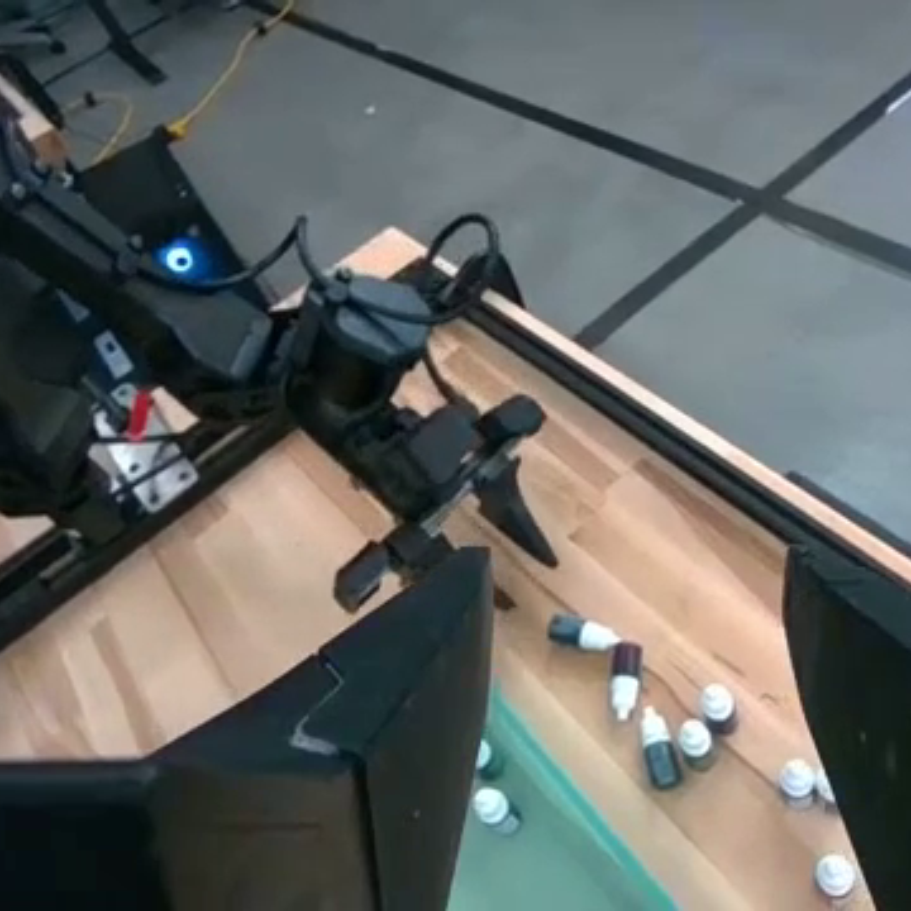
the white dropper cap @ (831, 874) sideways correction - 12 centimetres to the right
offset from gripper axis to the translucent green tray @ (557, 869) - 2 centimetres to the left, 34 centimetres down
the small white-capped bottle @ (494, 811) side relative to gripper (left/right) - Left
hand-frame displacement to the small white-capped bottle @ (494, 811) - 6 centimetres to the left, 30 centimetres down, 27 centimetres forward
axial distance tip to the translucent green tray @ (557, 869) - 26 centimetres
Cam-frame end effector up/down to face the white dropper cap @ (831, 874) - Down
